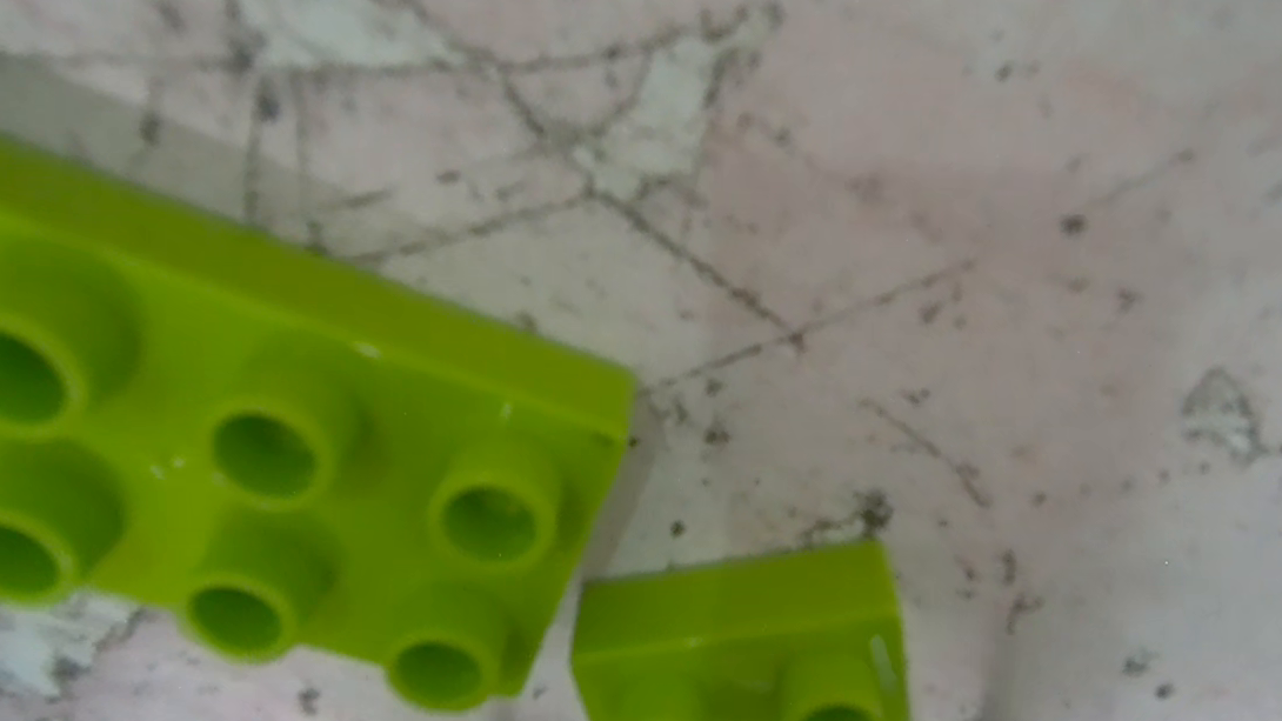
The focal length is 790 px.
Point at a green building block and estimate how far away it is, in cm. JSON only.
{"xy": [20, 366], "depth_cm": 5.4}
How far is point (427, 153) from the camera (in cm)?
6.1
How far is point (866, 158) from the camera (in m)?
0.063
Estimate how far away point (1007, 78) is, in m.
0.060
